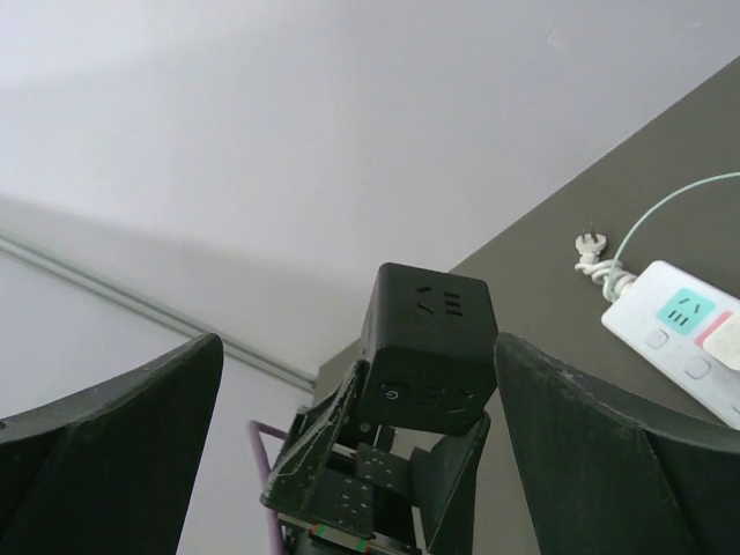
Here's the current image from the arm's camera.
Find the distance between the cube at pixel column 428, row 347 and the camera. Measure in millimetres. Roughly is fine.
Depth: 194 mm.
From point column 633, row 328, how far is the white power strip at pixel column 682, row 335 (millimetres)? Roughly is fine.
Estimated: 45 mm.
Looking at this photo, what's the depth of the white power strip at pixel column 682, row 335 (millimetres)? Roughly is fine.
About 368 mm from the camera.
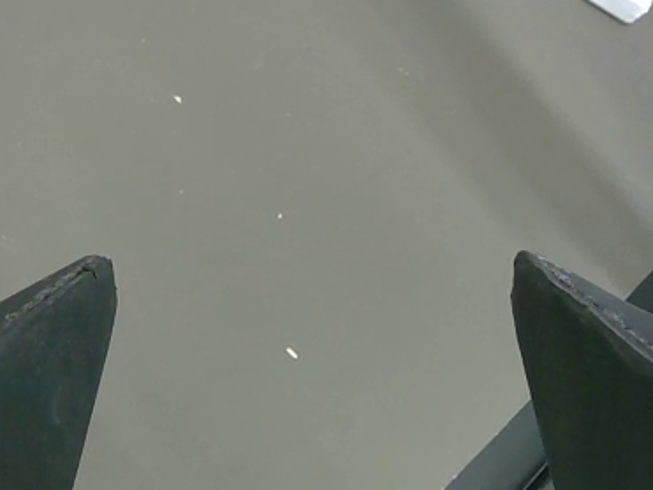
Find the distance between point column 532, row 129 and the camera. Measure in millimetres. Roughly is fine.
Depth: 558 mm.
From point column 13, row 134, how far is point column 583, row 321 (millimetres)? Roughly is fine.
Estimated: 394 mm.
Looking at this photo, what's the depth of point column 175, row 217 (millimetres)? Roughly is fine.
About 432 mm from the camera.
